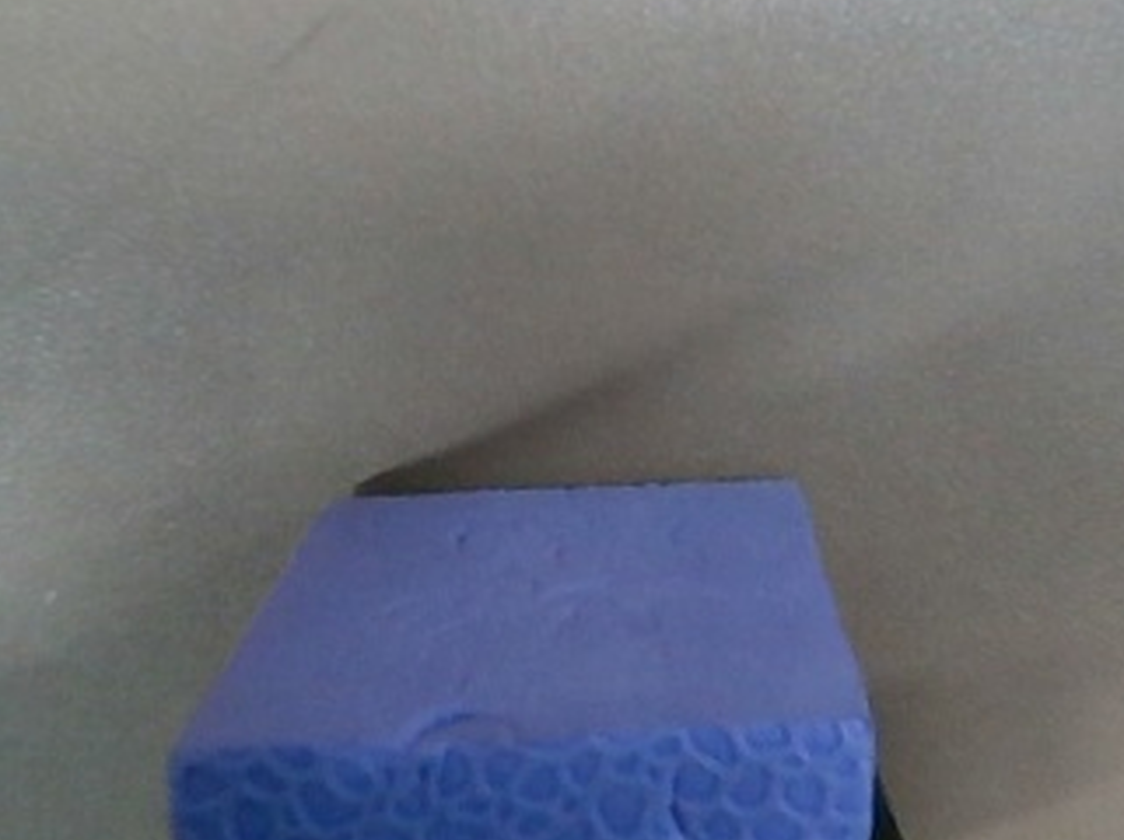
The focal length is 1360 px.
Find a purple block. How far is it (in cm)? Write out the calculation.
Location: (523, 771)
Opposite edges: (177, 812), (870, 795)
Size in the image = √((870 - 177)² + (812 - 795)²) = 693 px
Real size ≈ 5.7 cm
Depth = focal length · real size / size in the image = 1360 · 5.7 / 693 = 11.2 cm
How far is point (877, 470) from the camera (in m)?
0.17
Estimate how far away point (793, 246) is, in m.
0.17
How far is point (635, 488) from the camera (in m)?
0.17
